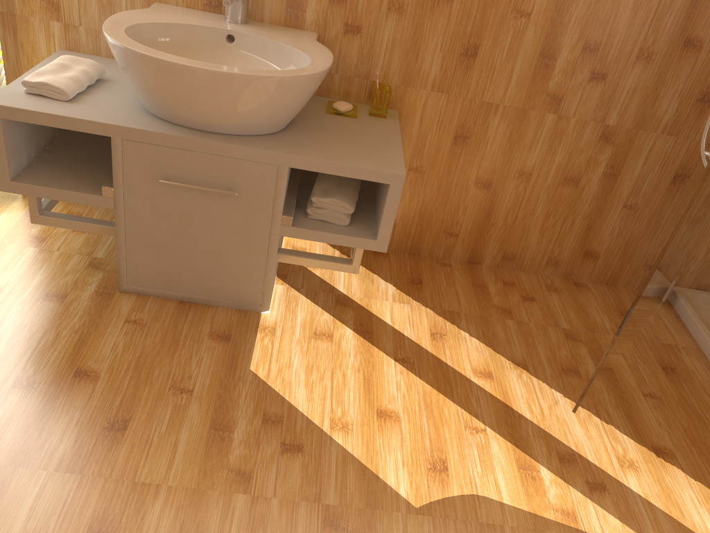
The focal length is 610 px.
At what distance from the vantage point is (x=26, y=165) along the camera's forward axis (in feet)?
5.99

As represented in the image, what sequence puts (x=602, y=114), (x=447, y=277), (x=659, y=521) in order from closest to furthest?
(x=659, y=521) → (x=602, y=114) → (x=447, y=277)

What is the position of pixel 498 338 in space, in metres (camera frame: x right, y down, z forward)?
(0.50, 0.25, 2.12)

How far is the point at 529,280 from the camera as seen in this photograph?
2.46m

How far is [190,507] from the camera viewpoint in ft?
4.61

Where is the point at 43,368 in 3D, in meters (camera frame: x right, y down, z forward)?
(-0.84, 0.27, 1.66)

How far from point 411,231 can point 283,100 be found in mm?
906

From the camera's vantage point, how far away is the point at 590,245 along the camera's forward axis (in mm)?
2431

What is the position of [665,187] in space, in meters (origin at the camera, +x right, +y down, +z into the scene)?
(1.15, -0.29, 2.28)

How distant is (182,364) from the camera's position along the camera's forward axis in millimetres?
1759

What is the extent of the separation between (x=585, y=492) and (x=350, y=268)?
0.92 meters

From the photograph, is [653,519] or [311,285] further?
[311,285]

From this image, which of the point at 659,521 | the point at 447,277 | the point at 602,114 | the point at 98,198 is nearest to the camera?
the point at 659,521

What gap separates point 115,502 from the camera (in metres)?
1.38

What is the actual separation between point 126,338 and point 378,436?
2.58 ft

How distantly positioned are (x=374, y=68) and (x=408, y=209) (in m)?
0.55

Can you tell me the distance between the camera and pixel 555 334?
2.20m

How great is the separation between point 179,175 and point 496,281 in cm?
129

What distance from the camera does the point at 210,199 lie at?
177 cm

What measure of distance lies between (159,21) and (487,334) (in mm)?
1437

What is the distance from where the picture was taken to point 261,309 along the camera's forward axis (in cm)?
199

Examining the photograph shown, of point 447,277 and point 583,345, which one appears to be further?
point 447,277

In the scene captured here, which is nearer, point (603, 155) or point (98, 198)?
point (98, 198)
